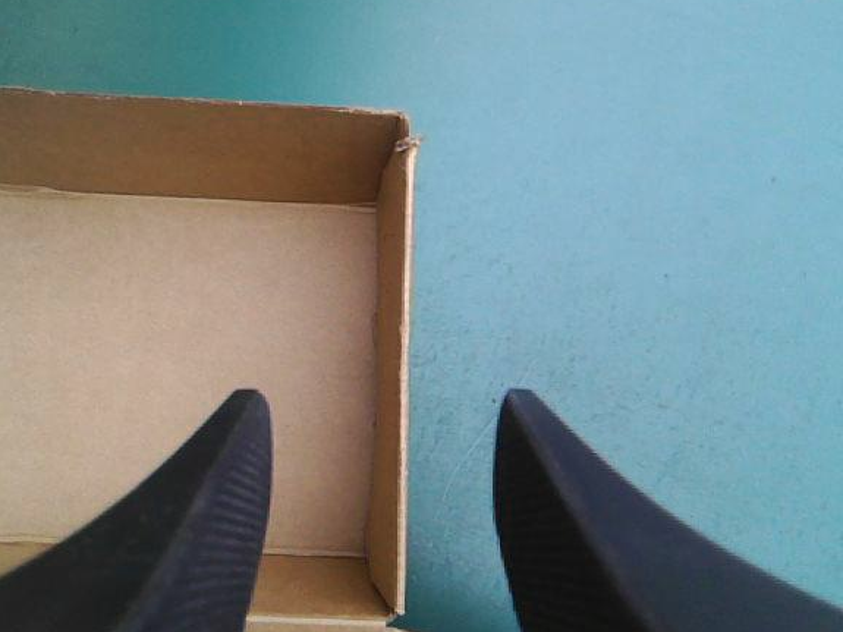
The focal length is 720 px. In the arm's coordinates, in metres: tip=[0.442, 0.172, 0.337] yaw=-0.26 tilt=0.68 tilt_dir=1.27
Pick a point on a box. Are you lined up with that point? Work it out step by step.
Box: at (125, 258)
Where the gripper would land if it went straight down: (355, 471)
Offset right in the image ≈ -0.123 m
Offset up in the image ≈ 0.106 m
Image right, in the arm's axes = (cos(yaw), sin(yaw)) = (cos(-0.26), sin(-0.26)) = (0.966, -0.257)
Image up, in the arm's axes = (-sin(yaw), cos(yaw)) = (0.257, 0.966)
Move = offset right * image right + offset up * image up = -0.123 * (0.966, -0.257) + 0.106 * (0.257, 0.966) = (-0.092, 0.134) m
New position = tip + move = (0.442, 0.172) + (-0.092, 0.134) = (0.350, 0.306) m
Length of the move = sqrt((-0.092)^2 + 0.134^2) = 0.163 m
Lined up (within 0.02 m)? 0.163 >= 0.02, so no
